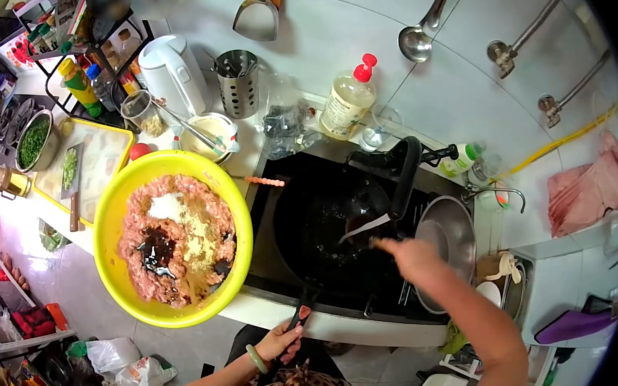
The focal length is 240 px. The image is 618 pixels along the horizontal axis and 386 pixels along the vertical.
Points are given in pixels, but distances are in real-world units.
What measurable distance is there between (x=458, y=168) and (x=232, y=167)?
0.67m

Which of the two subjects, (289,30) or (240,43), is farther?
(240,43)

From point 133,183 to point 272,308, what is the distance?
0.42 m

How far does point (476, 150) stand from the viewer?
1.769 feet

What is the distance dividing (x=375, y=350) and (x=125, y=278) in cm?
137.6

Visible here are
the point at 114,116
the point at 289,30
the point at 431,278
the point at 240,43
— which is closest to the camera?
the point at 431,278

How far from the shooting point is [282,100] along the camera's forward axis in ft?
1.95

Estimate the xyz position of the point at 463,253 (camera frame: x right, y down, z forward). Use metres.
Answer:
(0.488, 0.184, 0.609)

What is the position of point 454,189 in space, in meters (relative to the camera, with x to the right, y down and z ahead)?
(0.492, -0.013, 0.691)

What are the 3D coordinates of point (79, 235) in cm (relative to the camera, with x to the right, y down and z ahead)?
(-62.0, 11.9, 41.2)

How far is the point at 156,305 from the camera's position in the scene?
361 millimetres

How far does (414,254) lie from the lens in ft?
1.28

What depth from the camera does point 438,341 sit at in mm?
534

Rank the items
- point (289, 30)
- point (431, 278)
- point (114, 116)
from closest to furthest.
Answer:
point (431, 278) → point (289, 30) → point (114, 116)

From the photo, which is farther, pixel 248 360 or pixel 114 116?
pixel 114 116

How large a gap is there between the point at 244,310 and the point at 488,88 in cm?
85.4

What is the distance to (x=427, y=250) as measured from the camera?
38.0 centimetres

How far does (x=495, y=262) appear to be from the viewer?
1.842ft

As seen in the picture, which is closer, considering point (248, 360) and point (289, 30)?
point (248, 360)

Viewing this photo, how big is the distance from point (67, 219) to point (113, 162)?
225 mm

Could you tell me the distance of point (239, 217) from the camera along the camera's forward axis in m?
0.42

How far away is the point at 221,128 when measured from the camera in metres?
0.54

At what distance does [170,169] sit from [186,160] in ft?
0.21
